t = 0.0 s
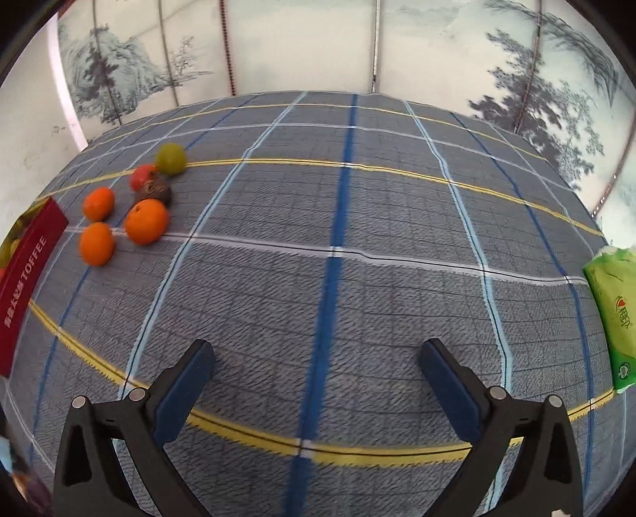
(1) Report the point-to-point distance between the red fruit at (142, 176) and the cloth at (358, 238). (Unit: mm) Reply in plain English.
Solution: Around 219 mm.
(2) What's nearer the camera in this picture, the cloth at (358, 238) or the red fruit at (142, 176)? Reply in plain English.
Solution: The cloth is the nearer one.
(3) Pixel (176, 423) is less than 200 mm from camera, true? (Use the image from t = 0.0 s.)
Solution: yes
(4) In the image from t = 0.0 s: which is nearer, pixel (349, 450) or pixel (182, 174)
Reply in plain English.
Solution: Pixel (349, 450), I think.
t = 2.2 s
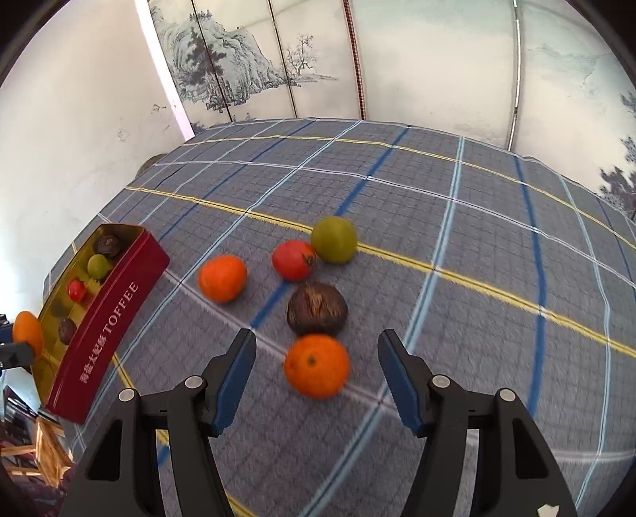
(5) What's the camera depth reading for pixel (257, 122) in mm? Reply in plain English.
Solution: It's roughly 553 mm from the lens.
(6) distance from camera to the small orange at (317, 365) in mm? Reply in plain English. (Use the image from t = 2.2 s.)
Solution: It's roughly 123 mm from the lens.
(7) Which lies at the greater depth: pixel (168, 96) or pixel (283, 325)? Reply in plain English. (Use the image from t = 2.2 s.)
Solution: That's pixel (168, 96).
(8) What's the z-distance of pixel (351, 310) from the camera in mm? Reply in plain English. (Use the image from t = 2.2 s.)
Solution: Depth: 172 mm.
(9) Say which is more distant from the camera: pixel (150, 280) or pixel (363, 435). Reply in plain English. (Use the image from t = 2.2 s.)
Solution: Pixel (150, 280) is further away.
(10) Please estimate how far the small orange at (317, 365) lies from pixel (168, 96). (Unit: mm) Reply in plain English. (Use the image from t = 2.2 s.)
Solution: It's about 2080 mm.
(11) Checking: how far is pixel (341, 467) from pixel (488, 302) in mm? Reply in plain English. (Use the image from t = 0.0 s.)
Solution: ~125 mm
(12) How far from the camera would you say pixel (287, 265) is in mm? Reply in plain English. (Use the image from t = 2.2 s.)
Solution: Approximately 182 mm.
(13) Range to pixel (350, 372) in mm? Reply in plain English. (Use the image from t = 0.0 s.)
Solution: About 107 mm from the camera.
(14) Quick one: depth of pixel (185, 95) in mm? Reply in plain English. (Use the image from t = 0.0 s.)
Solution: That's 806 mm.
